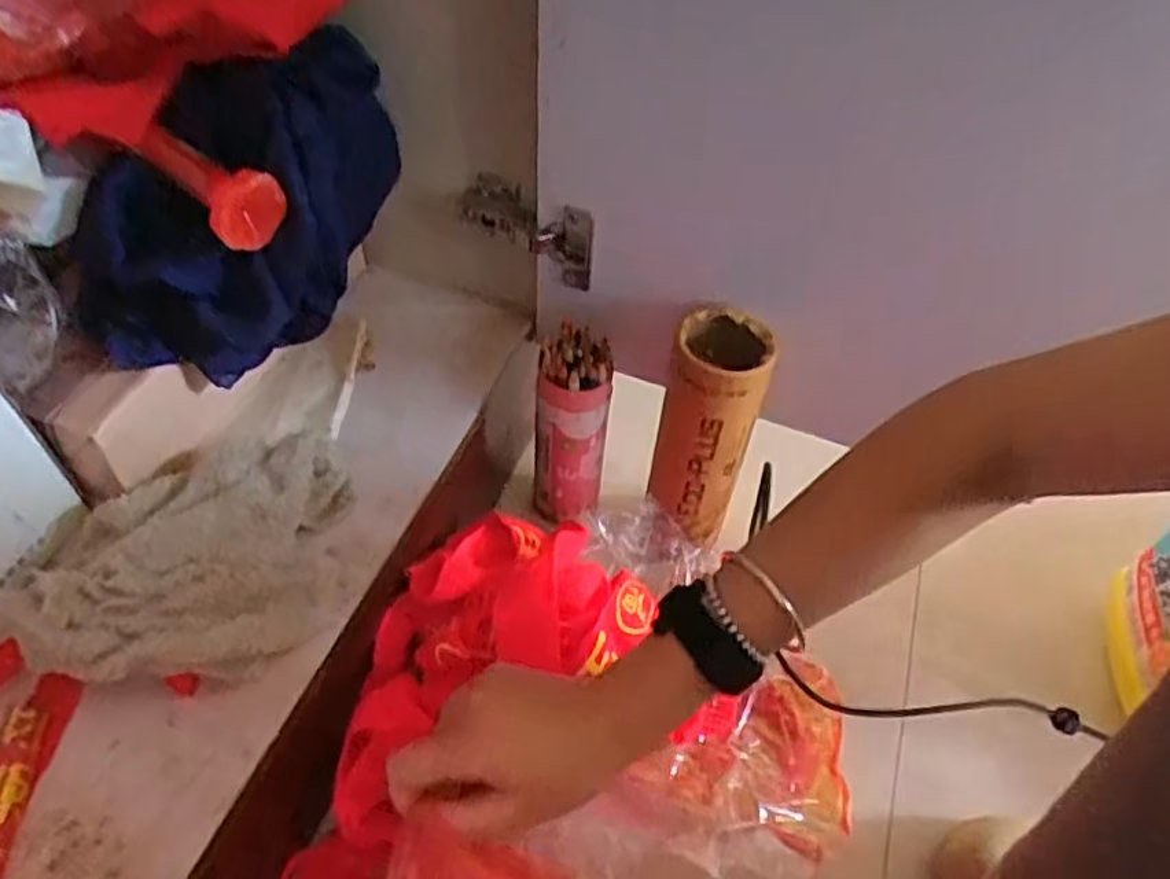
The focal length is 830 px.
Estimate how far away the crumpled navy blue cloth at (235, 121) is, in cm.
48.3
